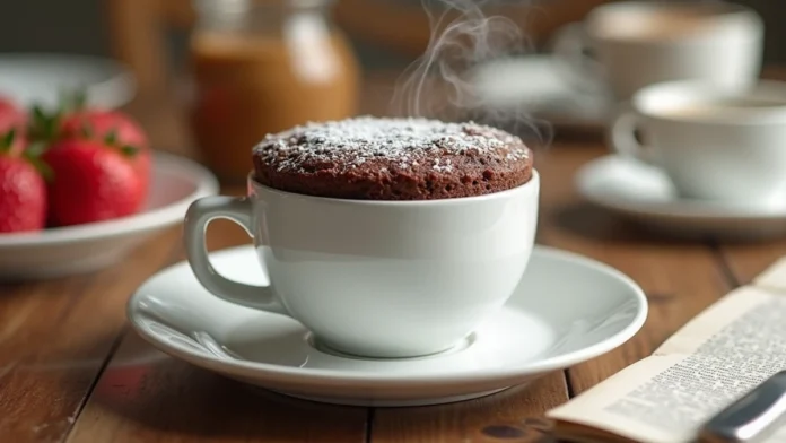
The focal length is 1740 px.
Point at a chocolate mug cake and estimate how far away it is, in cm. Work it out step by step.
Position in the image: (393, 159)
Edges: (253, 159), (531, 159)
Size in pixels = 531 − 253 = 278 px
True size ≈ 8.6 cm
Distance from the camera = focal length × true size ÷ size in pixels = 1740 × 8.6 ÷ 278 = 53.8 cm
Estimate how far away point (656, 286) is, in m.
0.66
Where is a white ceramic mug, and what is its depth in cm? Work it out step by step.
Position in the image: (375, 263)
Edges: (189, 257), (524, 267)
Size in pixels = √((524 − 189)² + (267 − 257)²) = 335 px
True size ≈ 10.4 cm
Distance from the camera = focal length × true size ÷ size in pixels = 1740 × 10.4 ÷ 335 = 54.0 cm
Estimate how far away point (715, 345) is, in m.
0.56
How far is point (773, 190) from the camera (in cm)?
75.0
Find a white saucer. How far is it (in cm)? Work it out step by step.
Position in the image: (471, 368)
Edges: (146, 337), (638, 328)
Size in pixels = √((638 − 146)² + (337 − 328)²) = 492 px
True size ≈ 15.9 cm
Distance from the camera = focal length × true size ÷ size in pixels = 1740 × 15.9 ÷ 492 = 56.2 cm
